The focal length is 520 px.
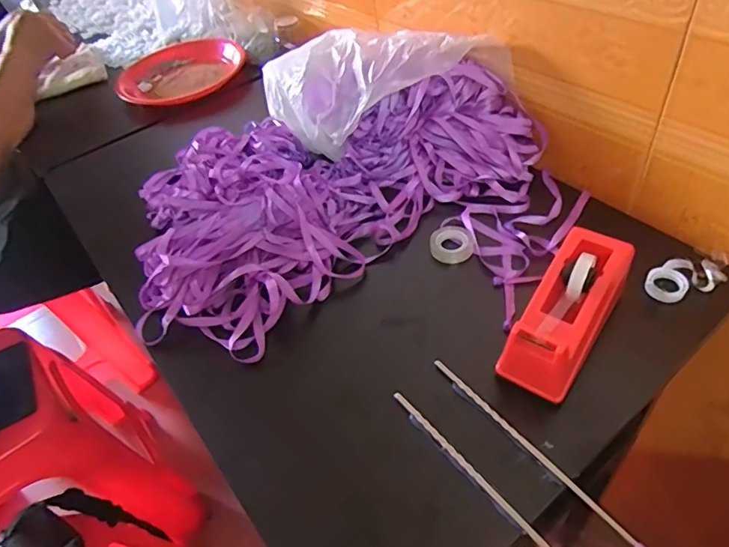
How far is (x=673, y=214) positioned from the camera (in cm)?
57.6

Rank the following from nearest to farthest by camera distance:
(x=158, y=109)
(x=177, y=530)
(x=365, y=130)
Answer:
(x=365, y=130) → (x=158, y=109) → (x=177, y=530)

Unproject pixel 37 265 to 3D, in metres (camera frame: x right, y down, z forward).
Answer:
(-0.682, -0.016, 1.104)

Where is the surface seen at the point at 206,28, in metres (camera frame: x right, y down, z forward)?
(-0.334, -0.519, 1.109)

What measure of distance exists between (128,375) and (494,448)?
1320 millimetres

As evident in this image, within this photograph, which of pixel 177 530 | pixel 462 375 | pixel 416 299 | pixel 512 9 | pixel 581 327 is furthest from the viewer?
pixel 177 530

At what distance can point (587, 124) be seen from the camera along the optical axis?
607 mm

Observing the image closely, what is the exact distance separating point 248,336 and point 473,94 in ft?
1.382

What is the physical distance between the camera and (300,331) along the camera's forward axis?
542 mm

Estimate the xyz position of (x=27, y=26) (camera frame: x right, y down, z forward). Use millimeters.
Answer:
(-673, -494, 1059)

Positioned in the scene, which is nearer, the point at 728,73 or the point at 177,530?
the point at 728,73

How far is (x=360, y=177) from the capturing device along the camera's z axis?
661 mm

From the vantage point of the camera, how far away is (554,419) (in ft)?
1.401

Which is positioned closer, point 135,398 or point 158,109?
point 158,109

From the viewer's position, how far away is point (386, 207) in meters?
0.627

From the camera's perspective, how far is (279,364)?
513 mm

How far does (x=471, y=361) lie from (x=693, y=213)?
1.020 ft

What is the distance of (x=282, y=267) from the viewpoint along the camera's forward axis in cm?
58.0

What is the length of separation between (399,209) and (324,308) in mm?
157

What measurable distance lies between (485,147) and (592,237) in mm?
223

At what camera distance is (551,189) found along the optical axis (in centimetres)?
62.7

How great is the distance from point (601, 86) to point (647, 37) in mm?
75

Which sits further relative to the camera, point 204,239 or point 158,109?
point 158,109
